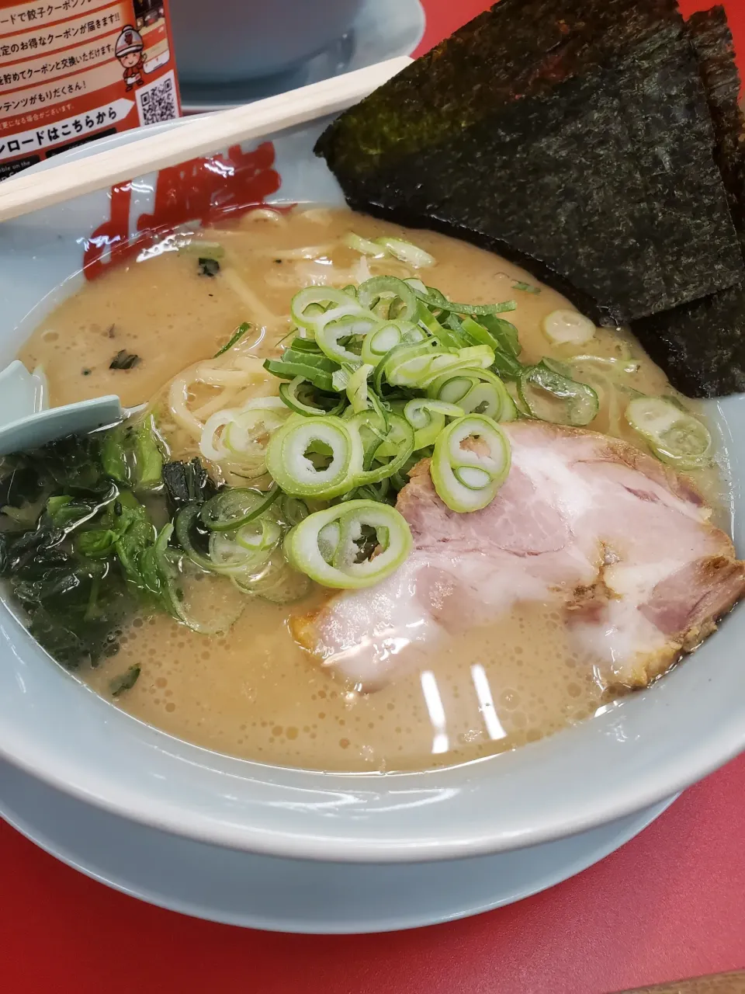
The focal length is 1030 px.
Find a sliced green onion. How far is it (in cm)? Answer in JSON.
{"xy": [351, 545], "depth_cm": 22.2}
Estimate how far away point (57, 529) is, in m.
0.231
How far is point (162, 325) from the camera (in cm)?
28.2
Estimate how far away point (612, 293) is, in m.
0.283
